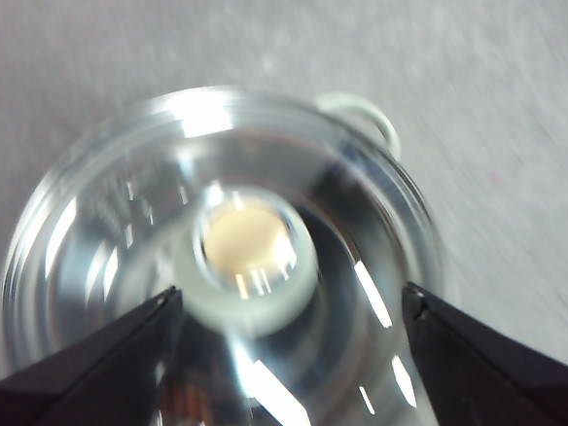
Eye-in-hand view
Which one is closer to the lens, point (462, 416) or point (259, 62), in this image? Point (462, 416)
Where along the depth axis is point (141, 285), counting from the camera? 328 millimetres
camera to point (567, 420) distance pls 66 millimetres
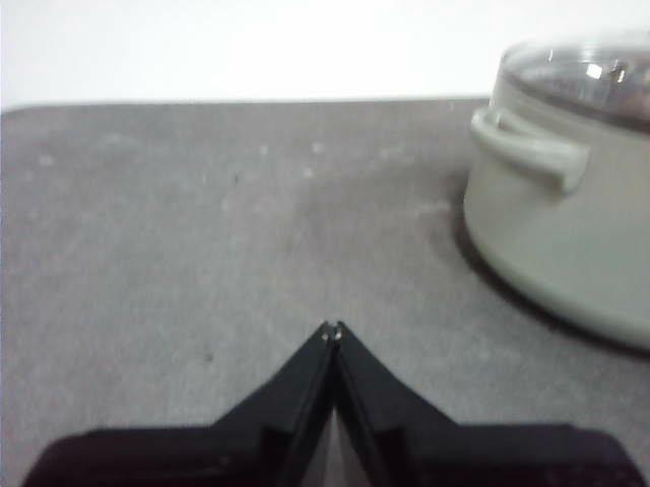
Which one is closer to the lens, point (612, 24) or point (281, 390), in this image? Point (281, 390)
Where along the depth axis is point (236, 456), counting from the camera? 53 millimetres
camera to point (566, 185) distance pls 249 millimetres
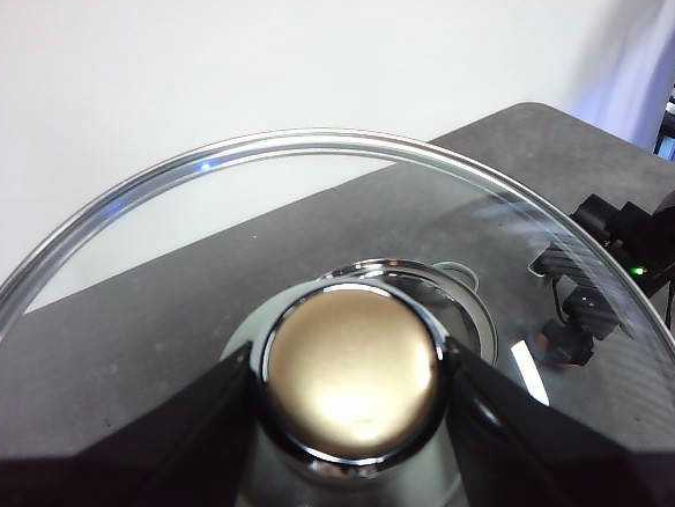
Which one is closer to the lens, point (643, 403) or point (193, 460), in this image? Point (193, 460)
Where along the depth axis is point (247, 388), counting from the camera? 112 millimetres
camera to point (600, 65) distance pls 1295 millimetres
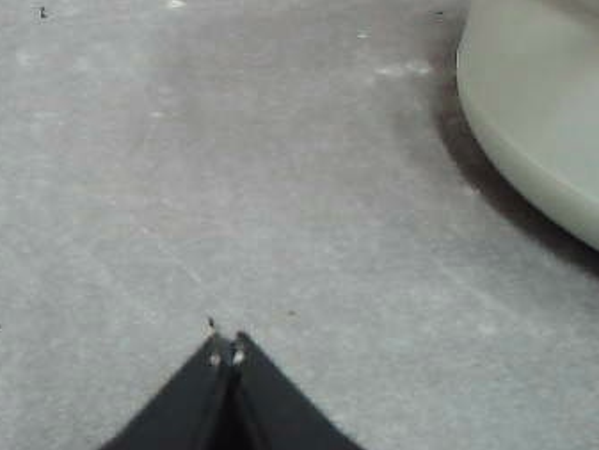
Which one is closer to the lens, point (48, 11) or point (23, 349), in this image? Point (23, 349)
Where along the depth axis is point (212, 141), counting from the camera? 361 millimetres
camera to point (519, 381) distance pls 270 millimetres
